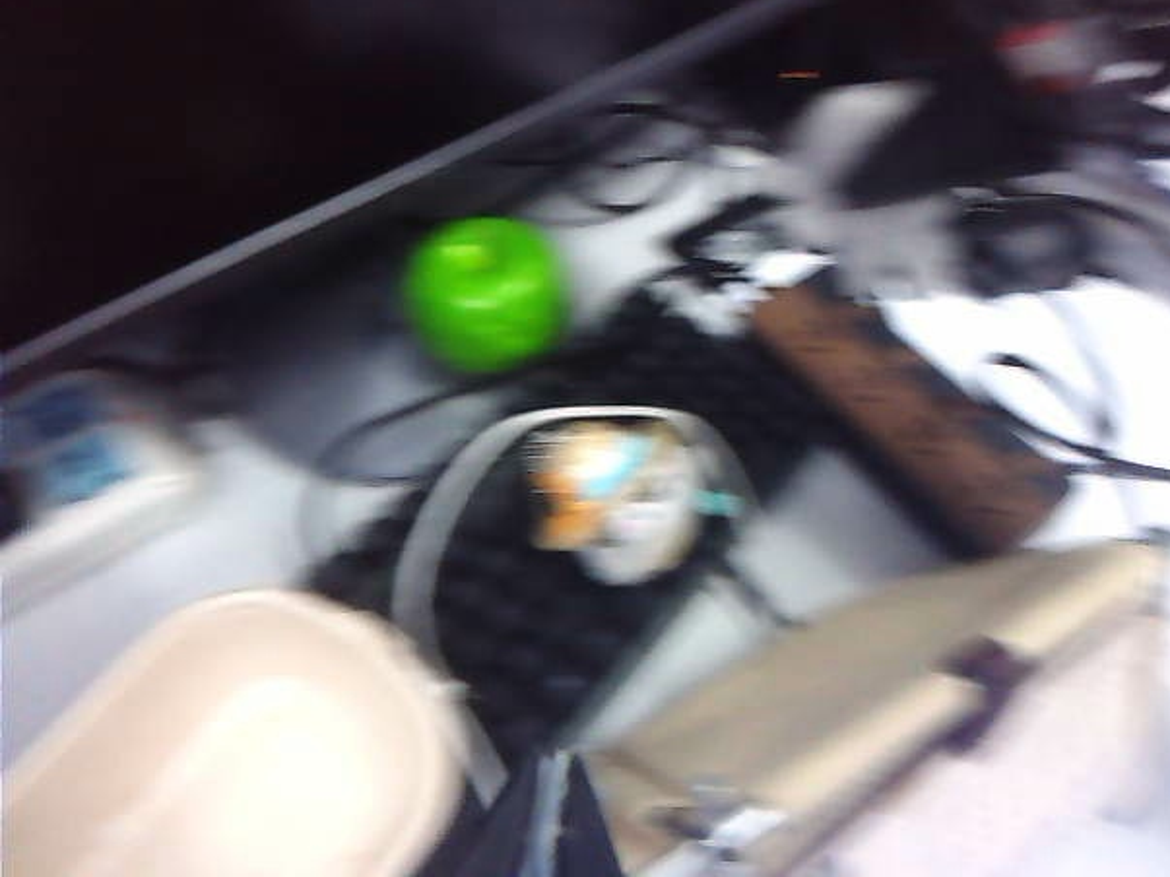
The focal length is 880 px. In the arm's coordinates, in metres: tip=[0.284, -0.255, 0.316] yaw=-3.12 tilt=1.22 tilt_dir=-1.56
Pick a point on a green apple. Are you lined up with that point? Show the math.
Green apple: at (486, 292)
Where the gripper would land if lowered straight down: below the picture
Error right in the picture: about -0.063 m
Error up in the picture: about 0.295 m
Picture right, in the arm's axes = (cos(yaw), sin(yaw)) = (cos(-3.12), sin(-3.12)) = (-1.000, -0.022)
Picture up, in the arm's axes = (-sin(yaw), cos(yaw)) = (0.022, -1.000)
Move = error right * picture right + error up * picture up = -0.063 * (-1.000, -0.022) + 0.295 * (0.022, -1.000) = (0.069, -0.294) m
Target = tip + move = (0.284, -0.255) + (0.069, -0.294) = (0.353, -0.549) m
Distance to move = sqrt(0.069^2 + (-0.294)^2) = 0.302 m
Lined up (within 0.02 m)? 0.302 >= 0.02, so no
